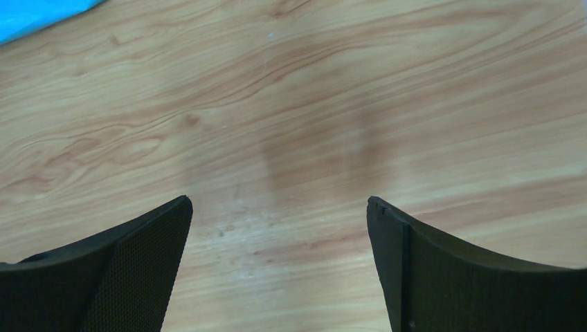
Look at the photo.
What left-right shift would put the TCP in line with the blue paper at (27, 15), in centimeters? 18.9 to the left
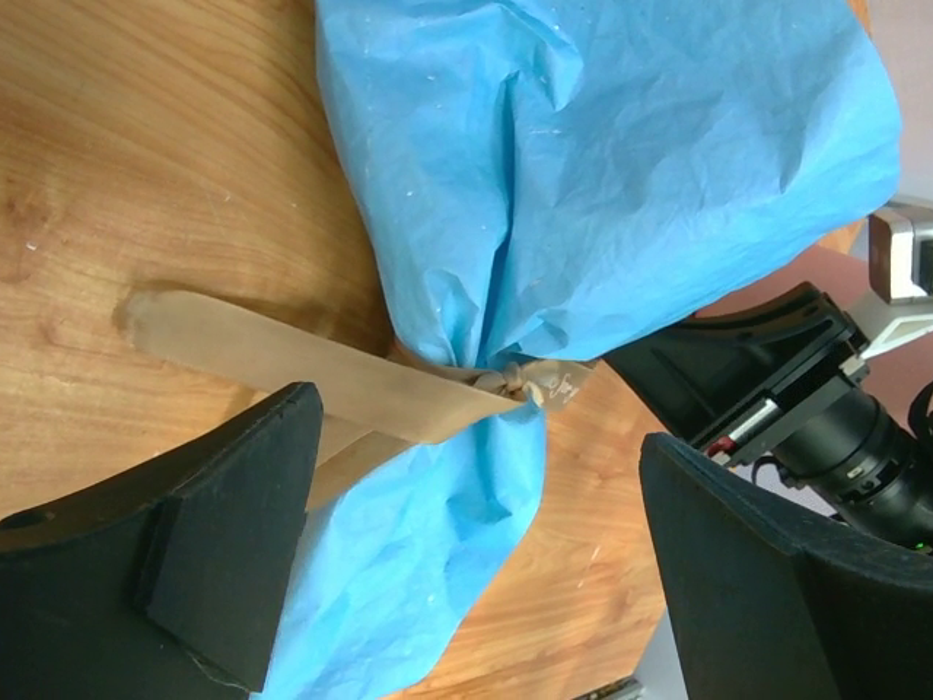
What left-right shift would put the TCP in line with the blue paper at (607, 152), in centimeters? 4.2 to the right
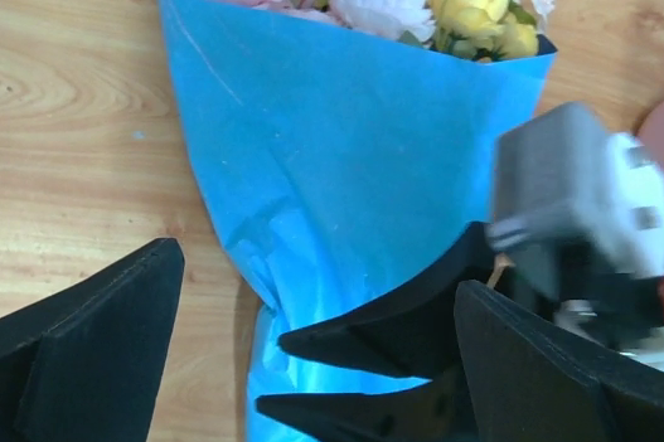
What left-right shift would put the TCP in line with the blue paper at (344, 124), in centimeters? 1.8 to the right
